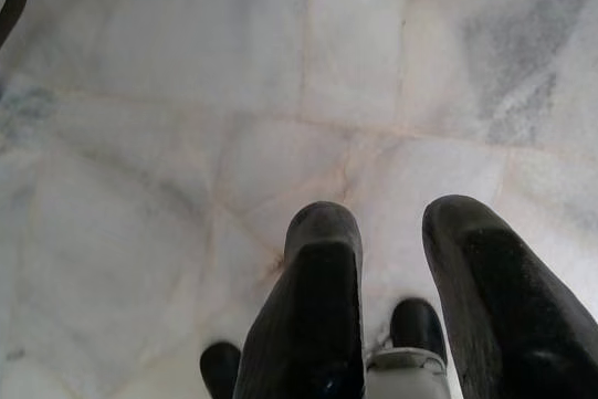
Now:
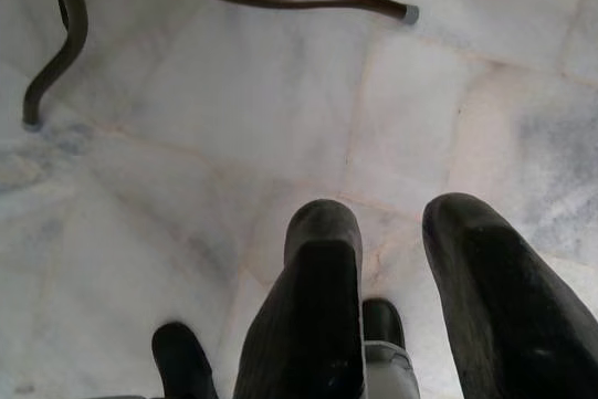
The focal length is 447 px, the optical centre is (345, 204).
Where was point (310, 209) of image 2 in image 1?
on the gripper
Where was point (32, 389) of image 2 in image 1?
[22, 353]
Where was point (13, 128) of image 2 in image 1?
out of view
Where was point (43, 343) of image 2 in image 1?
[28, 307]
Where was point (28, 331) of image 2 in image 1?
[11, 297]
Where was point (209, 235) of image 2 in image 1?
[178, 177]
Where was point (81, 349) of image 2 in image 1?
[66, 307]
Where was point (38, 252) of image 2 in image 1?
[12, 219]
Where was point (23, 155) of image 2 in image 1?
out of view
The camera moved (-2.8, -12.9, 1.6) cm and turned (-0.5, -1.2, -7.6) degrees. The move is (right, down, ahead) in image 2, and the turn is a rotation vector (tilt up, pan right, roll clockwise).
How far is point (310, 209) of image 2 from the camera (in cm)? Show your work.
Match in image 1: it moves with the camera, so can't triangulate
Depth ~ 10.7 cm
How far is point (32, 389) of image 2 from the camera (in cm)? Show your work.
Match in image 1: (22, 353)
Lens distortion: small
With the camera's turn undone = (22, 353) rotated by (0.5, 1.2, 7.6) degrees = (21, 304)
Shift in y = 304 - 389 = -85 px
Pixels from centre = 304 - 204 = 100 px
Depth = (focal length * move down - pixels from centre * move ahead) / shift = (447 * (-12.9) - 100 * 1.6) / (-85) = (-5766.3 - 160) / (-85) = -5926.3 / (-85) = 69.7 cm
